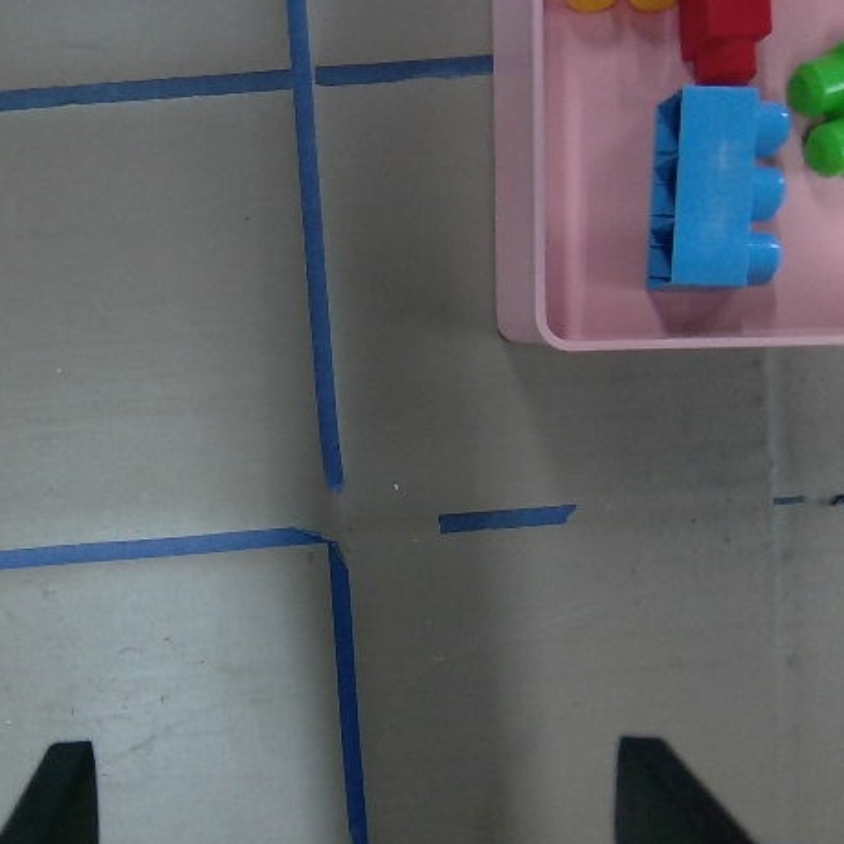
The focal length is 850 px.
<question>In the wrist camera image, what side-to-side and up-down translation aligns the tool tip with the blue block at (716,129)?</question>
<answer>19.4 cm right; 18.4 cm up.</answer>
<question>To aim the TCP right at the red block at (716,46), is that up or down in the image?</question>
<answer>Up.</answer>
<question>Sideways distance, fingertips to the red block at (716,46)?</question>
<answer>19.9 cm right.</answer>
